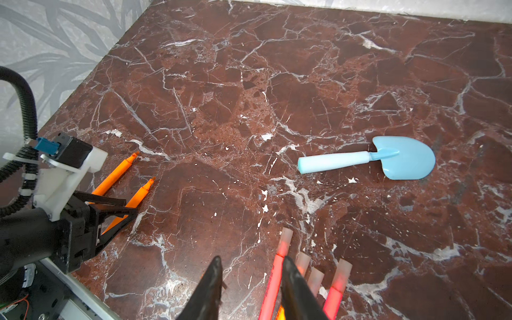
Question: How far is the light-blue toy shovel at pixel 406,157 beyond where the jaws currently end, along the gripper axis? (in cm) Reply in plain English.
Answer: 17.7 centimetres forward.

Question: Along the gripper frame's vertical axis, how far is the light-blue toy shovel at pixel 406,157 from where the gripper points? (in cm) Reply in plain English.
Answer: It's 2.7 centimetres down.

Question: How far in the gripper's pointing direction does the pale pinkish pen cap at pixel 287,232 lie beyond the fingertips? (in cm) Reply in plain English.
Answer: About 12.6 centimetres.

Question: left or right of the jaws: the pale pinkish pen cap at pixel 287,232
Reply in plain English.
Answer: Hmm, right.

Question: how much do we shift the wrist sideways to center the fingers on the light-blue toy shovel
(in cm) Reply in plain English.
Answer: About 23.6 centimetres right.

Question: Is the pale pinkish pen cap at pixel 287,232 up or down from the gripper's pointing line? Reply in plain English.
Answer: It's down in the gripper's frame.

